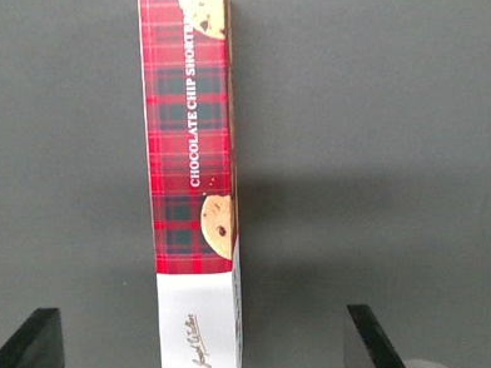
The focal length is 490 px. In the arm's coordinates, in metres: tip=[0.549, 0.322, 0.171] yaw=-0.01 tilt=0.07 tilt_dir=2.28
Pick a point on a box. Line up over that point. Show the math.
Box: pixel (192, 209)
Going straight down, the gripper lands at: (216, 243)
Error right in the picture ~ -0.011 m
Error up in the picture ~ 0.017 m
Picture right, in the arm's axes = (cos(yaw), sin(yaw)) = (cos(-0.01), sin(-0.01)) = (1.000, -0.010)
Picture up, in the arm's axes = (-sin(yaw), cos(yaw)) = (0.010, 1.000)
Move = error right * picture right + error up * picture up = -0.011 * (1.000, -0.010) + 0.017 * (0.010, 1.000) = (-0.011, 0.017) m
Target = tip + move = (0.549, 0.322) + (-0.011, 0.017) = (0.538, 0.339) m
Distance to move = sqrt((-0.011)**2 + 0.017**2) = 0.02025 m
Lined up before the move (within 0.02 m)? 0.02025 >= 0.02, so no
